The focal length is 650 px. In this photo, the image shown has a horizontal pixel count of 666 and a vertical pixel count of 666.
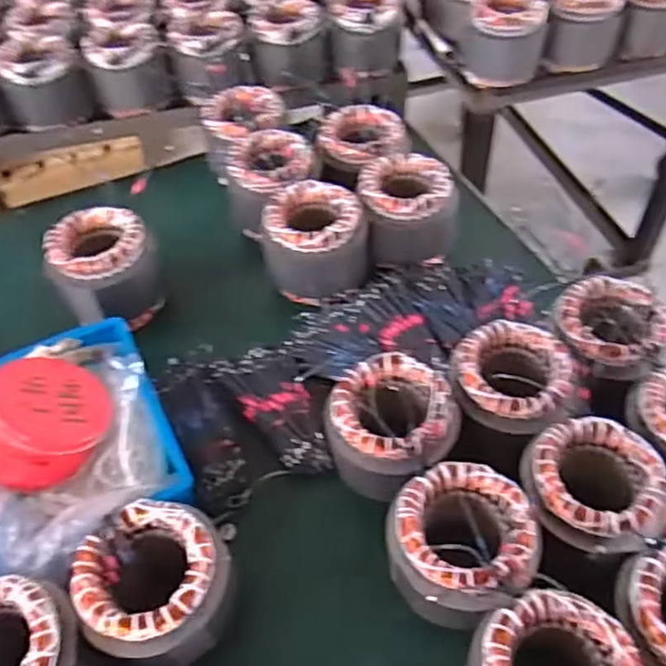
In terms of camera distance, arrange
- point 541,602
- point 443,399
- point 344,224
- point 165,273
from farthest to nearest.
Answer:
1. point 165,273
2. point 344,224
3. point 443,399
4. point 541,602

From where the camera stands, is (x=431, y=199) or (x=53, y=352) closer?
(x=53, y=352)

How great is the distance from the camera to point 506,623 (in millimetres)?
576

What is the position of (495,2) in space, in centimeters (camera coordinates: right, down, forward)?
(31.0, -62.9, 125.5)

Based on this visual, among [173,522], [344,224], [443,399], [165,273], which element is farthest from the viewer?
[165,273]

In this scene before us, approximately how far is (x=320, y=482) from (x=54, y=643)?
1.126 feet

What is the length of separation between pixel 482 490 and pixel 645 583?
17.0 cm

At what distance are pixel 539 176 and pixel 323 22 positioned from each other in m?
1.150

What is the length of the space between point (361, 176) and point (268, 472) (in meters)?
0.471

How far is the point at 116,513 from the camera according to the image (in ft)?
2.129

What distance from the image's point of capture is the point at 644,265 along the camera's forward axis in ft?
6.099

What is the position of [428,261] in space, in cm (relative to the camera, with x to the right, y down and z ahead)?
(15.2, -11.1, 102.3)

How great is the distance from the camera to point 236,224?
3.895ft

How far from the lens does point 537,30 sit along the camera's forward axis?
3.931ft

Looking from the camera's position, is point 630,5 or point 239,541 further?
point 630,5

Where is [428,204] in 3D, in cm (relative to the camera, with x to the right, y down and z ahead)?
(14.0, -18.6, 94.8)

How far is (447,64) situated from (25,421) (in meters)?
1.036

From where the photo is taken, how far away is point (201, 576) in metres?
0.613

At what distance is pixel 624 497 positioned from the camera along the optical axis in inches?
27.49

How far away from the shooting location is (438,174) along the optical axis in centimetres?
98.5

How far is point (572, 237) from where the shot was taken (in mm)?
2060

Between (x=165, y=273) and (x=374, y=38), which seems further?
(x=374, y=38)

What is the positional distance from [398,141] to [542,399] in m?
0.520
